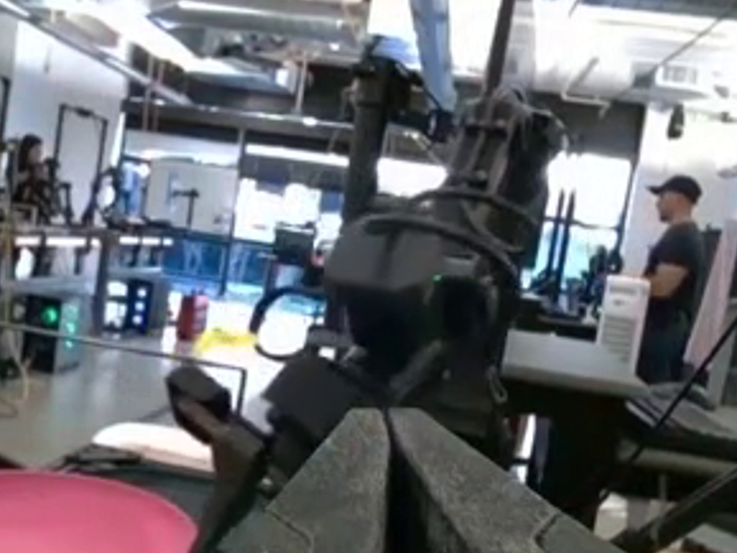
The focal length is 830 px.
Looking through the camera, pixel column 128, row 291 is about 4.67m away.
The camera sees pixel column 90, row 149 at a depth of 4.93m.
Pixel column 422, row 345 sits 0.47m from the camera.
